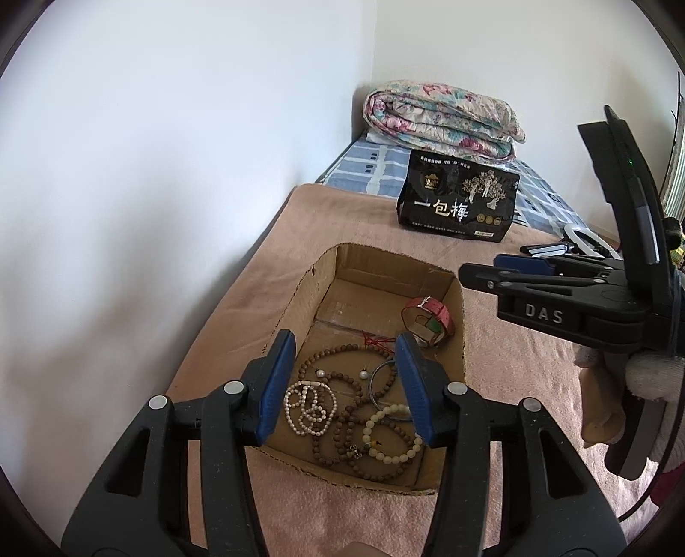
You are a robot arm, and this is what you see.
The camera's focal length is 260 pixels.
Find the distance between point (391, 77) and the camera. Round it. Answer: About 121 centimetres.
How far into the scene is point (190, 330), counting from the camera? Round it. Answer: About 30 centimetres.
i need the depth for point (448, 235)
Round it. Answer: About 49 centimetres.
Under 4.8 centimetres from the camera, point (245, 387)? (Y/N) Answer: N.
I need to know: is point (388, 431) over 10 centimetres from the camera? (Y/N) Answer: Y.
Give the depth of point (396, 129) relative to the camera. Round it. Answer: About 98 centimetres.
